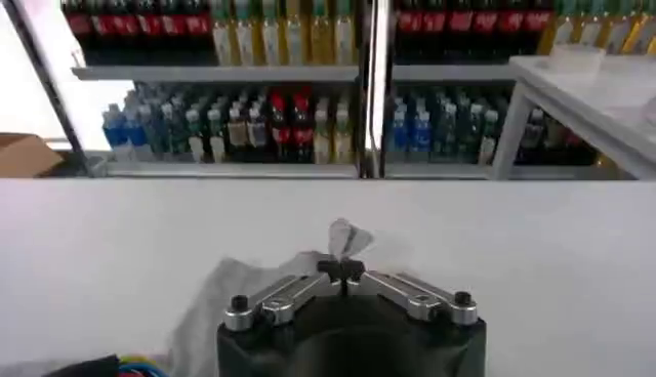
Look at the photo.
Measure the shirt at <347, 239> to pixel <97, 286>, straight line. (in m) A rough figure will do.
About 0.19 m.

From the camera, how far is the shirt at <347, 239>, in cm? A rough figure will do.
About 29 cm.

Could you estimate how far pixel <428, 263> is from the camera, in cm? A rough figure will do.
About 27 cm.

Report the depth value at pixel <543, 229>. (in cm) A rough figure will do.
About 30 cm.

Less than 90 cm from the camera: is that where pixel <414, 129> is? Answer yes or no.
No.

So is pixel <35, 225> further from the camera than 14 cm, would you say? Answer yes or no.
Yes.

